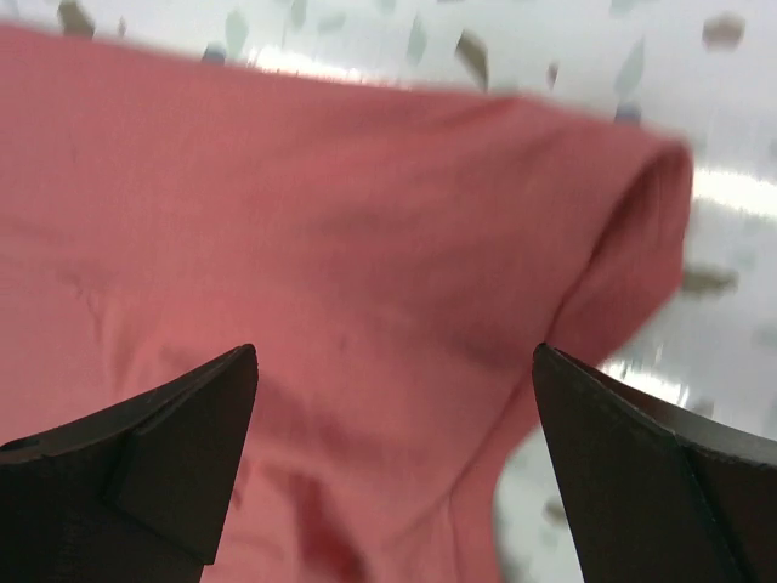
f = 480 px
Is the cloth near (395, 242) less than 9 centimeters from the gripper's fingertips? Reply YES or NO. YES.
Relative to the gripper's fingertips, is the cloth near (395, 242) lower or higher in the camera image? Higher.
